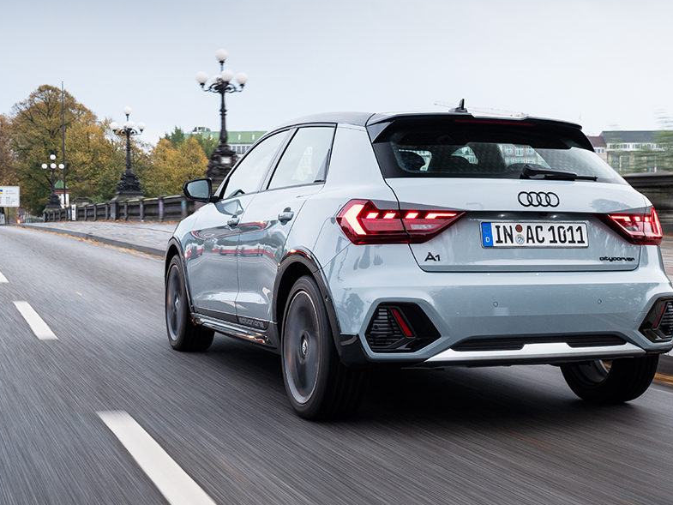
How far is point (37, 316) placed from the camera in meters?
9.19

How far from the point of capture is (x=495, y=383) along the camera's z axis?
585 cm

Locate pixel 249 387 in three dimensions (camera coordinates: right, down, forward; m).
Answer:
(-0.52, 0.82, 5.65)

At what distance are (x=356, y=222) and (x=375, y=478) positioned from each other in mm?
1207

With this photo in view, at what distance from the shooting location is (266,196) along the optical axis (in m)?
5.59

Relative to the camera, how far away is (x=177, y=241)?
7.24 m

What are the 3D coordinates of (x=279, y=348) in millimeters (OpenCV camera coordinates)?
(-312, 529, 5125)

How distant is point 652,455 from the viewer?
405 centimetres

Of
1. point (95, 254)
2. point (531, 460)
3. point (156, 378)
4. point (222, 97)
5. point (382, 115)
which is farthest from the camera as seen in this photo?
point (222, 97)

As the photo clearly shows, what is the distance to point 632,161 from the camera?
59.8 ft

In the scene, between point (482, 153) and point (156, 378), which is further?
point (156, 378)

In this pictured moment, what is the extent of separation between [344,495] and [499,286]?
1282mm

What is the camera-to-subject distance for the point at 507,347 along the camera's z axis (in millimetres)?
4242

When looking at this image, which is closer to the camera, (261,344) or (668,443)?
(668,443)

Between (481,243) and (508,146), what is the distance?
2.09 feet

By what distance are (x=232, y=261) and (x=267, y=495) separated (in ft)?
8.41

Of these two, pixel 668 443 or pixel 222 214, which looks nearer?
pixel 668 443

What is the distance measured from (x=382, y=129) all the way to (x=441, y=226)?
0.65 meters

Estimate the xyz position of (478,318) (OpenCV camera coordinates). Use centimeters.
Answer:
(65, 30, 419)

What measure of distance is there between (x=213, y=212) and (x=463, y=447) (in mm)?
2954

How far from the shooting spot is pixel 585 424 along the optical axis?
4.67 m

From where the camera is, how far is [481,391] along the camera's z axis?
5.56 m

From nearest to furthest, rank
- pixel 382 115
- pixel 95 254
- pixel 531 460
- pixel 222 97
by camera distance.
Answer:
1. pixel 531 460
2. pixel 382 115
3. pixel 95 254
4. pixel 222 97
